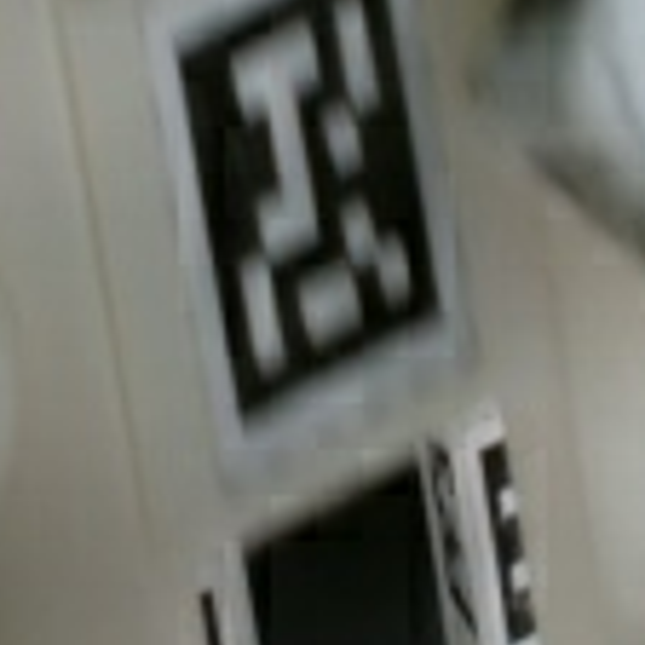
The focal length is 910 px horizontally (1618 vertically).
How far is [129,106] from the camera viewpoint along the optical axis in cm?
9.5

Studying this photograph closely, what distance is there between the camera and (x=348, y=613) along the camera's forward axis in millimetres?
200

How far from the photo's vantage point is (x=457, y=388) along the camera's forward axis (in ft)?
0.334

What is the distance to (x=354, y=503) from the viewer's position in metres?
0.197
